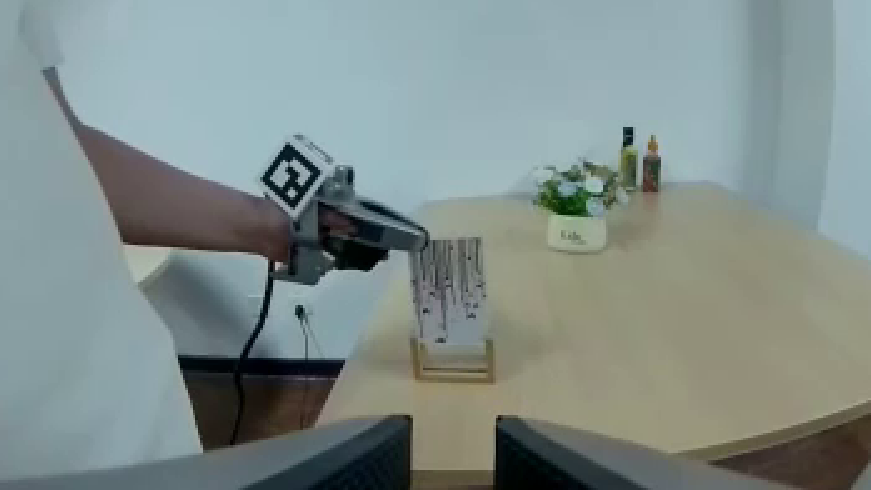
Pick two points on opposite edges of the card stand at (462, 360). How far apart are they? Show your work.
Real size: about 9.9 cm
Opposite edges: (413, 359), (493, 361)
Size in pixels = sqrt((493 - 413)^2 + (361 - 359)^2) = 80 px
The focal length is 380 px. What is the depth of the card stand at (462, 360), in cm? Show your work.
Distance from the camera = focal length * real size / size in pixels = 380 * 9.9 / 80 = 47.0 cm
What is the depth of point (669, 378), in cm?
40.2
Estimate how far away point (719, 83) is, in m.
1.03
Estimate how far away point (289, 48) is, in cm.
108.7
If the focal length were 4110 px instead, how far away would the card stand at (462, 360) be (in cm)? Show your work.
Distance from the camera = focal length * real size / size in pixels = 4110 * 9.9 / 80 = 508.6 cm
